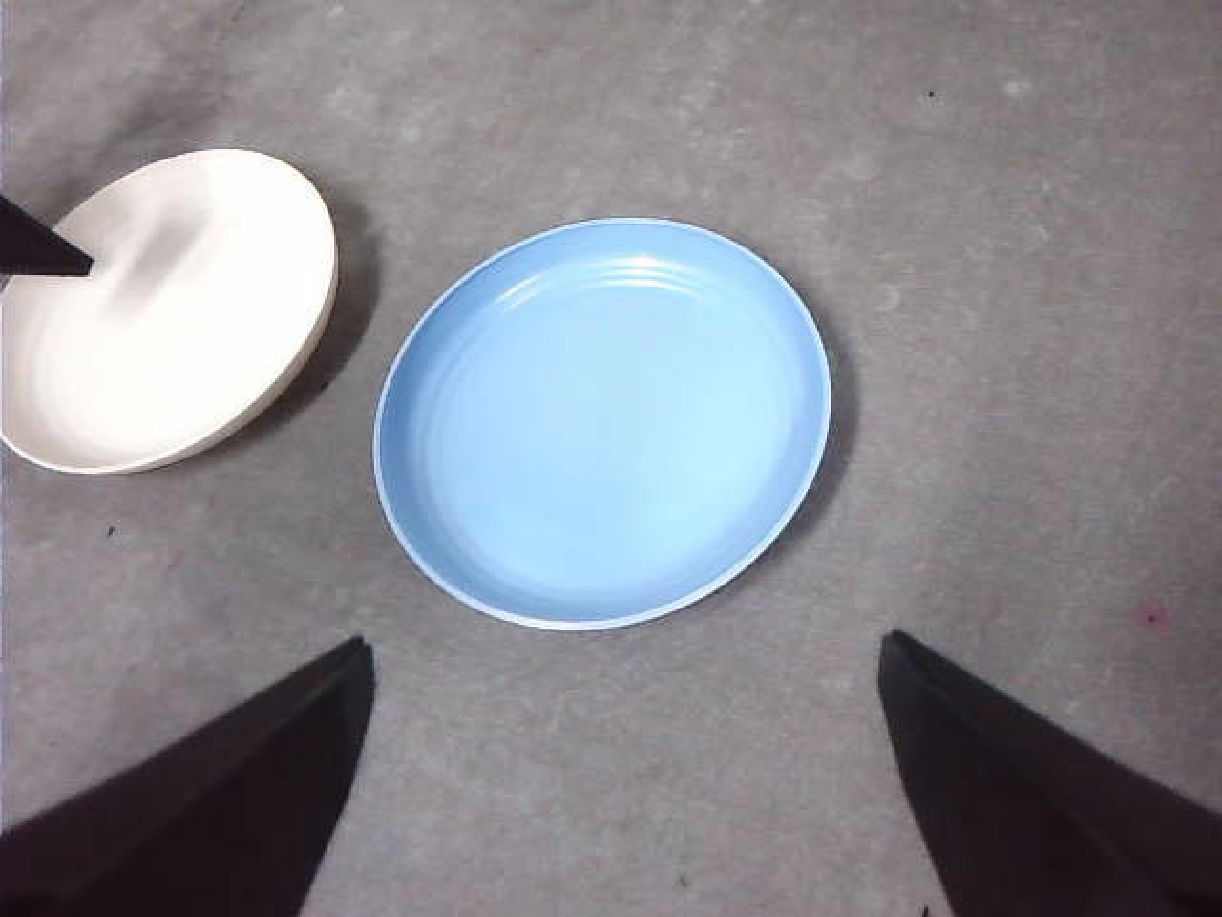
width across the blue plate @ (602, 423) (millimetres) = 197
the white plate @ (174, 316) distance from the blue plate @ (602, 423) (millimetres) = 242
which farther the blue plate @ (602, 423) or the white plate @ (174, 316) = white plate
